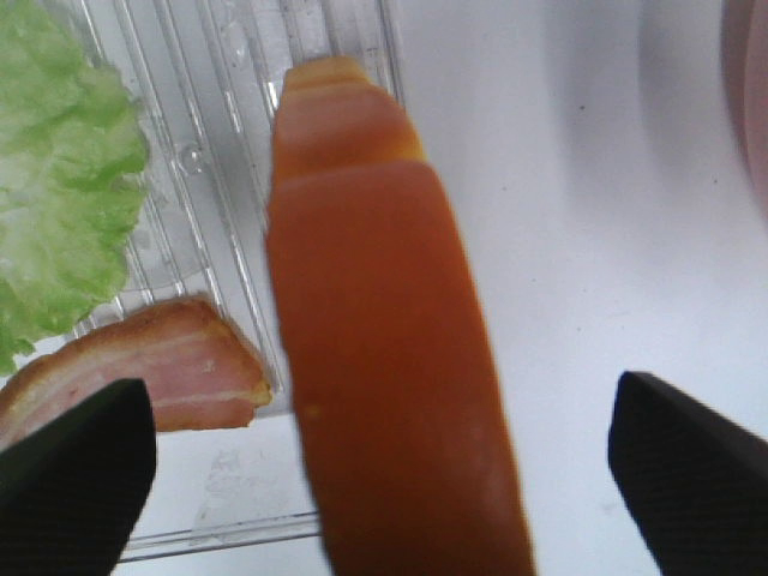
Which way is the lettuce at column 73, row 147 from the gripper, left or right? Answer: left
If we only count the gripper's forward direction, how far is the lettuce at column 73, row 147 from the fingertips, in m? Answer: 0.072 m
